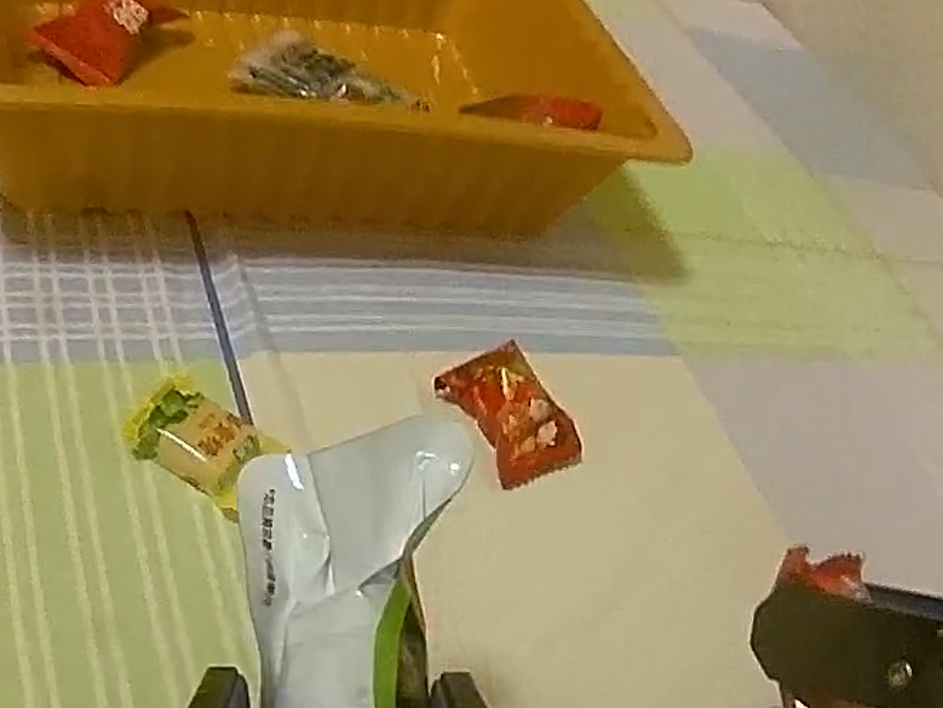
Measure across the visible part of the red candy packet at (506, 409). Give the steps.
True size ~ 4.4 cm
Edges: (470, 358), (549, 470)
Size in pixels = sqrt((549 - 470)**2 + (470 - 358)**2) = 137 px
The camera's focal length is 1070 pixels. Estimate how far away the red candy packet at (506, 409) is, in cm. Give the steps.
Distance from the camera = focal length * true size / size in pixels = 1070 * 4.4 / 137 = 34.4 cm
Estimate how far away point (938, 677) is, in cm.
15.4
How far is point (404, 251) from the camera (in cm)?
39.4
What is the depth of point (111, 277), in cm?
34.9
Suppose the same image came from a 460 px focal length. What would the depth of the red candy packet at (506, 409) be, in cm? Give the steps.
Distance from the camera = focal length * true size / size in pixels = 460 * 4.4 / 137 = 14.8 cm
